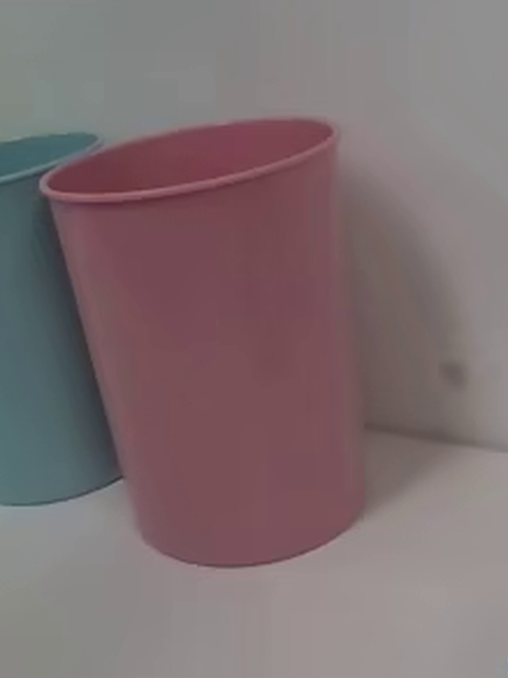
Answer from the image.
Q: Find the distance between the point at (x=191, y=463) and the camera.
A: 49.5 centimeters
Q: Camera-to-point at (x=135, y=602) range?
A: 50.0 centimeters
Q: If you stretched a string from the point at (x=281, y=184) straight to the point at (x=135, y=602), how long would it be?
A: 24.1 centimeters
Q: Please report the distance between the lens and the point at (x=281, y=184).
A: 44.1 centimeters
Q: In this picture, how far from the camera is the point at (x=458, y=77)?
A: 51.7 centimeters
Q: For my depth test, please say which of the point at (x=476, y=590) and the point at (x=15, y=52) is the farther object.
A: the point at (x=15, y=52)
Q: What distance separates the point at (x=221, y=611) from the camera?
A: 48.3 centimeters
